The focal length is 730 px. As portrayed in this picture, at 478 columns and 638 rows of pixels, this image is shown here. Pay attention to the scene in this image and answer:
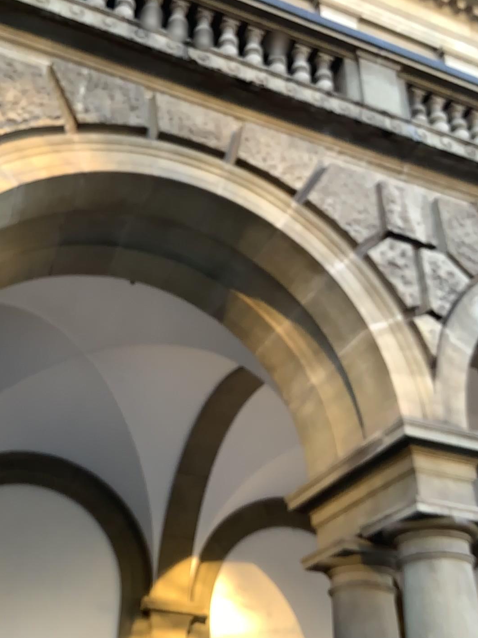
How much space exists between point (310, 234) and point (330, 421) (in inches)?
45.7

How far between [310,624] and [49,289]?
8.60ft

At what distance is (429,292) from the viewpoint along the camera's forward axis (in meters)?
4.47

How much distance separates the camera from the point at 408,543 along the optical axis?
363cm

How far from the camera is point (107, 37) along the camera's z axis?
4329mm

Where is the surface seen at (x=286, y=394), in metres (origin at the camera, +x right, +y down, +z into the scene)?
(0.32, 0.51, 4.98)

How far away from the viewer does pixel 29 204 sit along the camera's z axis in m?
3.83

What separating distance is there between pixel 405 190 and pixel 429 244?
0.43 metres

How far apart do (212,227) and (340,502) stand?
1.81 meters

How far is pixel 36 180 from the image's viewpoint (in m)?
3.74

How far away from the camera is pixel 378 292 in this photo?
4320mm

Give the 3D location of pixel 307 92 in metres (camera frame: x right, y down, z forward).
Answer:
(0.44, -1.48, 4.78)

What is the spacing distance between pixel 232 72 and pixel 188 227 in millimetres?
1033

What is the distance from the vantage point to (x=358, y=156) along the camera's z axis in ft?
16.2

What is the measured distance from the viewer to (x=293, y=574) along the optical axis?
4506mm

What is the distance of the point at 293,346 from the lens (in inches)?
188

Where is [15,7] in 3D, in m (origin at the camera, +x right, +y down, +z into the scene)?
(-1.28, -1.79, 4.14)

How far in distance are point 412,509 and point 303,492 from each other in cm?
106

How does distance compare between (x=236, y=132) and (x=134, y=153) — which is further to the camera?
(x=236, y=132)
